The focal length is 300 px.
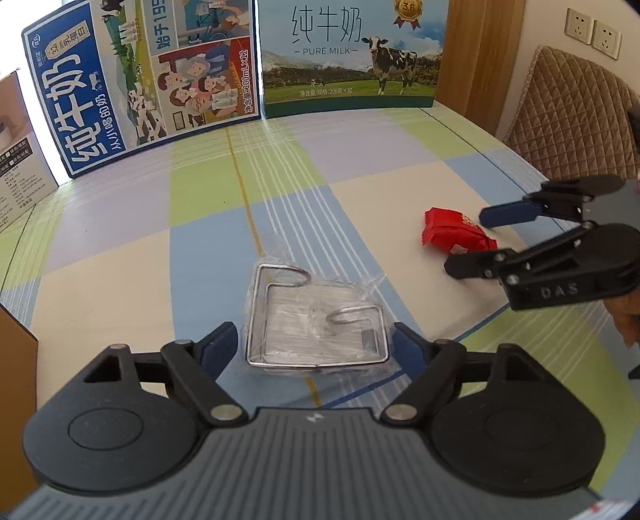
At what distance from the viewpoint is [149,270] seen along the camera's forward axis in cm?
20.1

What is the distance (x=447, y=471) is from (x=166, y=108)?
0.393 metres

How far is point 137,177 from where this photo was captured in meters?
0.284

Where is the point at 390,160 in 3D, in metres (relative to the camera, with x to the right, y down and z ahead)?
(0.081, -0.100, 0.300)

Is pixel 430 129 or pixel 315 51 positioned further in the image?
pixel 430 129

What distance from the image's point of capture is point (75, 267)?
199 millimetres

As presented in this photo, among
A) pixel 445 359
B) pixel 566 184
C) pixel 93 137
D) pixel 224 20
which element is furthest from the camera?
pixel 93 137

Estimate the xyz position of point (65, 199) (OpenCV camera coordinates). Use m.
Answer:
(-0.305, -0.067, 0.266)

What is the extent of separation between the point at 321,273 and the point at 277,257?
0.114ft

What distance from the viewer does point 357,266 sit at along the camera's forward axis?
206 mm

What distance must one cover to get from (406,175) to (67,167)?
0.414 m

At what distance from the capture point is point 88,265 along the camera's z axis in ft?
0.662

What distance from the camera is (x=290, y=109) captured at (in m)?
0.367

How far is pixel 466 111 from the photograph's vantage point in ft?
2.157

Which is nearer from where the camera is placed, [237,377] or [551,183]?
[237,377]

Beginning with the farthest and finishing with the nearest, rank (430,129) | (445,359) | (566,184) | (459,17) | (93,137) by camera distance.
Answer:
(459,17) → (430,129) → (93,137) → (566,184) → (445,359)

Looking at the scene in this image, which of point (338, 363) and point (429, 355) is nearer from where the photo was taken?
point (429, 355)

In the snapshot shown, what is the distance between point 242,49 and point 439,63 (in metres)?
0.291

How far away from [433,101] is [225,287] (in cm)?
42.9

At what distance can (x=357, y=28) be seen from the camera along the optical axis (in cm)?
30.0

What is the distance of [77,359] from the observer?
0.484 feet

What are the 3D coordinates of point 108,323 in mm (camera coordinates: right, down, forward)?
(-144, 49, 169)
